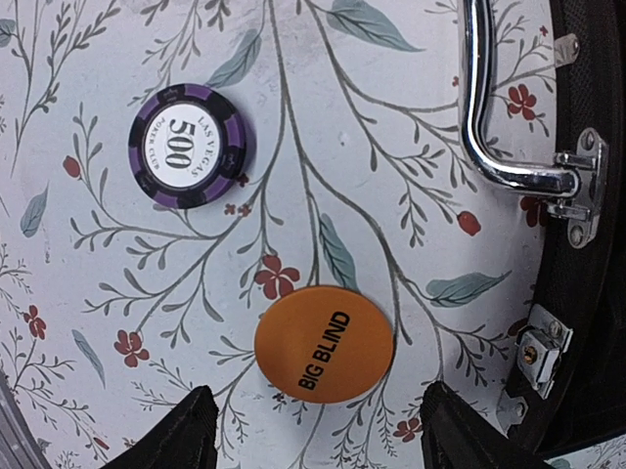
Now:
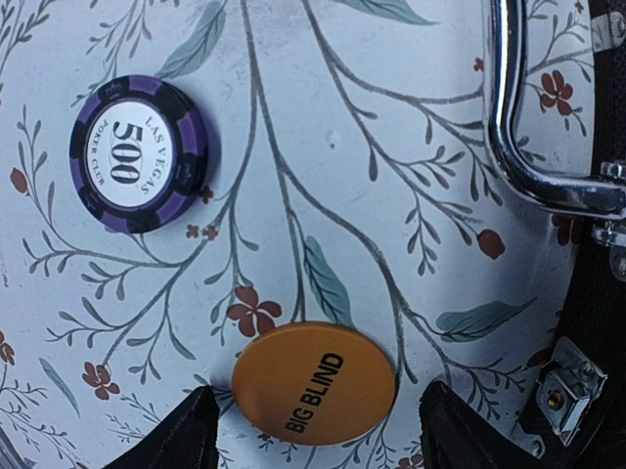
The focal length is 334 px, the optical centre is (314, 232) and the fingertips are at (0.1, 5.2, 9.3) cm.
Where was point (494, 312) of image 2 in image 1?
[475, 281]
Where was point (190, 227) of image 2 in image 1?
[228, 205]
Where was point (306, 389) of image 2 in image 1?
[318, 345]
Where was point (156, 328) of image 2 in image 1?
[190, 294]
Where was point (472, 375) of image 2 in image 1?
[459, 339]
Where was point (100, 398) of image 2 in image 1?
[128, 365]
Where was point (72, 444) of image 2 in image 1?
[93, 417]
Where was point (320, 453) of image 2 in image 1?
[327, 414]
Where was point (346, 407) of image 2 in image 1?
[351, 365]
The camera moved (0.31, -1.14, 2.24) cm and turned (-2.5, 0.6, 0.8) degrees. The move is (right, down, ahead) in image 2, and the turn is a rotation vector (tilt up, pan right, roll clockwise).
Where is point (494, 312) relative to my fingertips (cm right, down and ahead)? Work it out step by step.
Match in image 1: (475, 281)
Lens distortion: too large to triangulate
Depth ≈ 8.6 cm
Right of the camera ≈ 5.2 cm
Down from the camera ≈ 2.3 cm
Offset = (right, down, depth) - fingertips = (5.2, 2.3, 8.6) - (0.1, 5.2, 9.3) = (5.1, -2.9, -0.7) cm
Between the fingers? no
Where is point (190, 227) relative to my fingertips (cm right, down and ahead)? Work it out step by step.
Match in image 1: (228, 205)
Lens distortion: small
Without the rotation = (228, 205) rotated by (2.5, -0.6, -0.8) degrees = (223, 191)
Parallax in y = 191 - 227 = -36 px
Pixels from centre = 191 - 232 = -41 px
Depth = (focal length × move down - pixels from centre × move ahead) / parallax = (334 × (-1.14) - (-41) × 2.24) / (-36) = (-380.76 - (-91.84)) / (-36) = -288.92 / (-36) = 8.0 cm
Right of the camera = (x - centre x) × depth / focal length = (190 - 314) × 8.0 / 334 = -3.0 cm
Down from the camera = (y - centre y) × depth / focal length = (227 - 232) × 8.0 / 334 = -0.1 cm
Offset = (right, down, depth) - fingertips = (-3.0, -0.1, 8.0) - (0.1, 5.2, 9.3) = (-3.1, -5.3, -1.3) cm
Between the fingers? no
